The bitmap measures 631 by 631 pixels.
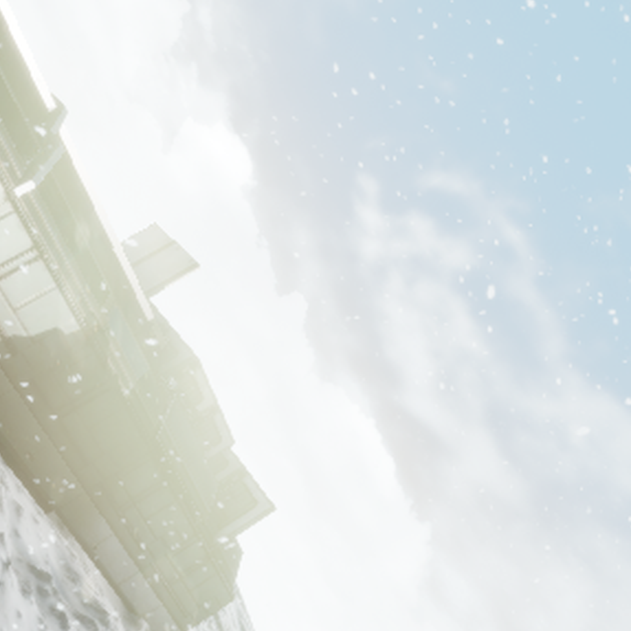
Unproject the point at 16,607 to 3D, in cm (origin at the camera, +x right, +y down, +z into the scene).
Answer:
(-443, 430, 970)

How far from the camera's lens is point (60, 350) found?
13552mm

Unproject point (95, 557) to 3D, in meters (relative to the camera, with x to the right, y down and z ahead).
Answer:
(-5.60, 6.05, 16.88)

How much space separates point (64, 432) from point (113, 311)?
2842mm

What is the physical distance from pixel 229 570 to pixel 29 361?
35.0 feet

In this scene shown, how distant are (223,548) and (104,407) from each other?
25.2ft

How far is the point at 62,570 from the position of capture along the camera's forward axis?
14227mm

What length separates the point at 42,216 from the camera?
1260 cm

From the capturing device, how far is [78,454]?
15047mm

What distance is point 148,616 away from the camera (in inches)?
753

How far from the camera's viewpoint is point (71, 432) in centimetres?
1466

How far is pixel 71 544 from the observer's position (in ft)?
54.8

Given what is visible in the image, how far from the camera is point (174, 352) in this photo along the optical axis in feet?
61.4

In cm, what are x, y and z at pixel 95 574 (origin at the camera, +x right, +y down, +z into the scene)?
(-584, 677, 1762)

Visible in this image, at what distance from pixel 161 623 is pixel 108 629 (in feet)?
20.6

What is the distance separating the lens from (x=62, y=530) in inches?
652

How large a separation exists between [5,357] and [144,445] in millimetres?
4330

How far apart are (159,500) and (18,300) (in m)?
6.98
